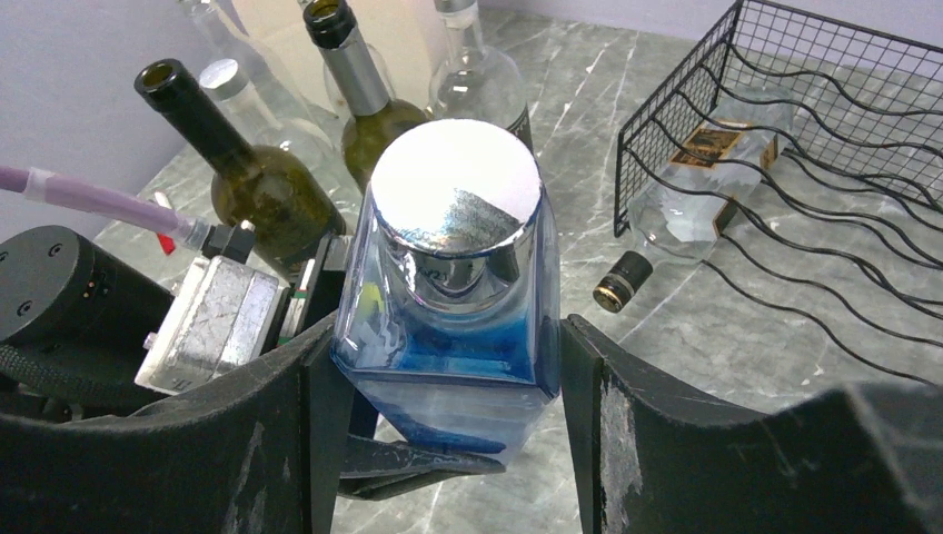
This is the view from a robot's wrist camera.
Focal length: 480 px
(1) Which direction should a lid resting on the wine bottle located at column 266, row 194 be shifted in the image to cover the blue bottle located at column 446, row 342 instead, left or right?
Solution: right
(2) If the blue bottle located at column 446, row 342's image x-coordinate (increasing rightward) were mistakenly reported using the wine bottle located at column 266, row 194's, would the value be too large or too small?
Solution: too small
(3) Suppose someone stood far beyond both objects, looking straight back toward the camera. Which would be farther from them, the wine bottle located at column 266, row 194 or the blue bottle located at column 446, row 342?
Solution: the blue bottle
